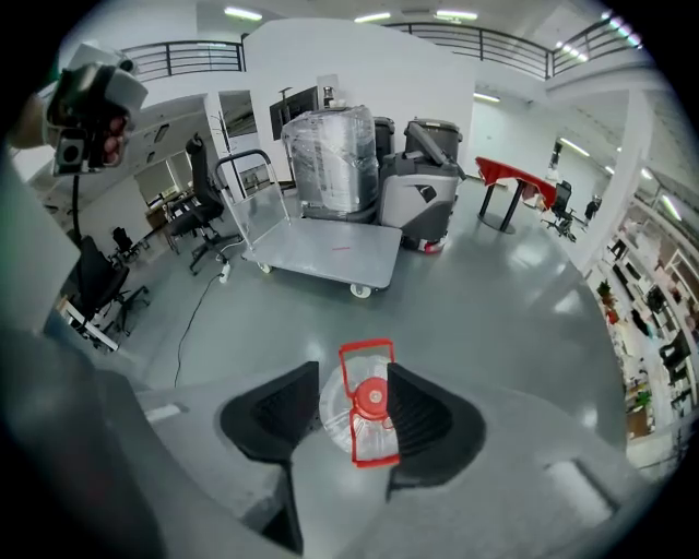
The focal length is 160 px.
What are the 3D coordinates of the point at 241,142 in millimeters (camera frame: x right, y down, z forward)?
(-2525, -3305, 2799)

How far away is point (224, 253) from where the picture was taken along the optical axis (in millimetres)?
1523

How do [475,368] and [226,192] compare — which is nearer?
[475,368]

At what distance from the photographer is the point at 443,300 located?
3.149ft

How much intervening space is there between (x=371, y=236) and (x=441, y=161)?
0.67 metres

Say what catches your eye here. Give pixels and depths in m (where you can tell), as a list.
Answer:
- wrapped pallet [331, 158]: 1.082 m
- jug [369, 402]
- floor-cleaning machine [426, 186]: 0.918 m
- red table [525, 180]

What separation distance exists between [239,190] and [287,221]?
248.3cm

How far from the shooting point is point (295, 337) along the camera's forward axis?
84.9 centimetres

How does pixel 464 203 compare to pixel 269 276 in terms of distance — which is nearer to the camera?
pixel 269 276

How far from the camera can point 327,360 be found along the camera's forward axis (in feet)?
2.49

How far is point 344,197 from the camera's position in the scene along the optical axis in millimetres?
1265

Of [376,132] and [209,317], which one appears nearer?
[209,317]

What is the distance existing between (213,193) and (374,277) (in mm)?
1617

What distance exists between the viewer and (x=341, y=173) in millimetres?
1143

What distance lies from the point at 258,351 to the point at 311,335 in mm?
312

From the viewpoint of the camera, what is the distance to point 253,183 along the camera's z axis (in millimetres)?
3689

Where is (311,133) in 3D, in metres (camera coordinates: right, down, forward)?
(-0.279, -1.120, 0.984)

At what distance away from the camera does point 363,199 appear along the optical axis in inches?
51.36
